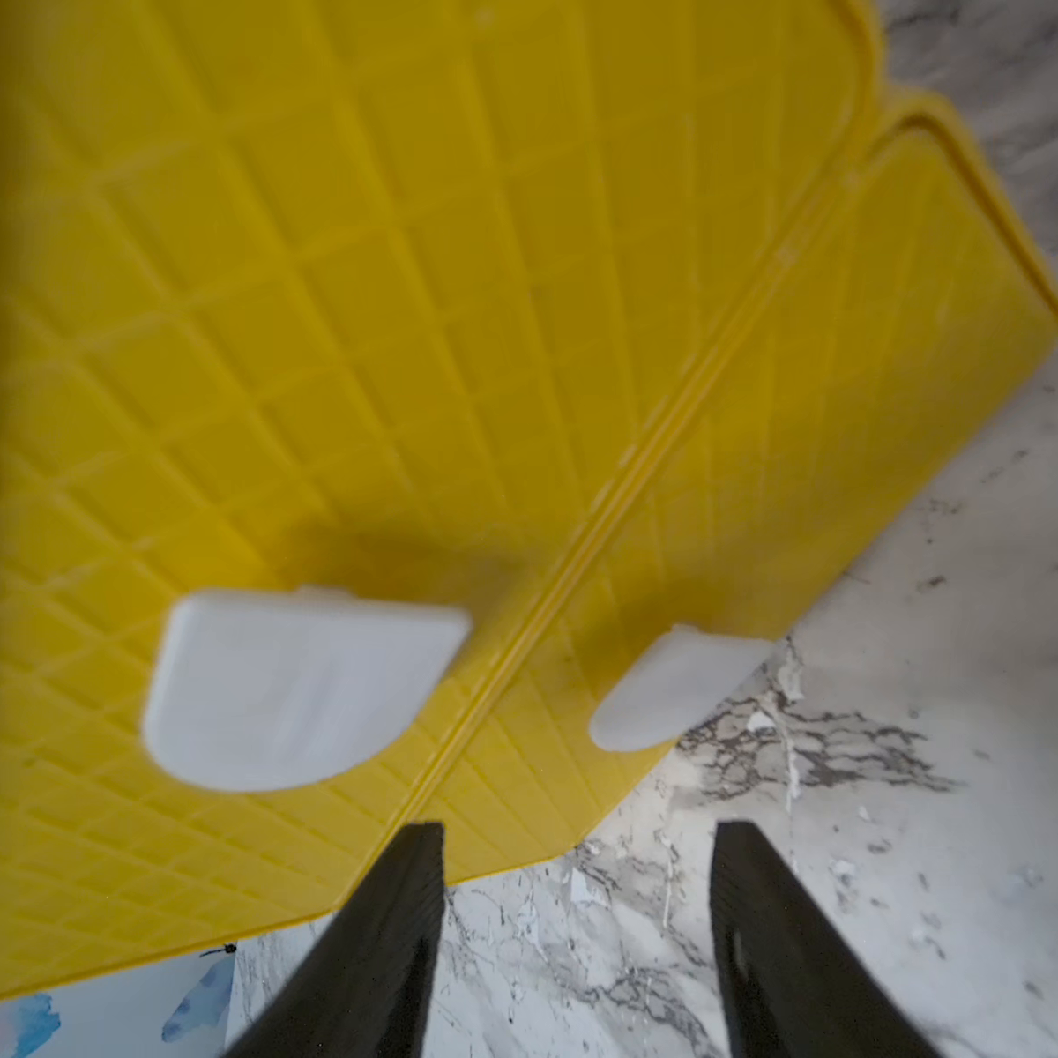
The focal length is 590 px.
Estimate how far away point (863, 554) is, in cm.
13.7
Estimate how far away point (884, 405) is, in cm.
9.9
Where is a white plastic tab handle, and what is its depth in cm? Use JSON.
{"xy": [294, 681], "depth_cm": 7.3}
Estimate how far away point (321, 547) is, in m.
0.072
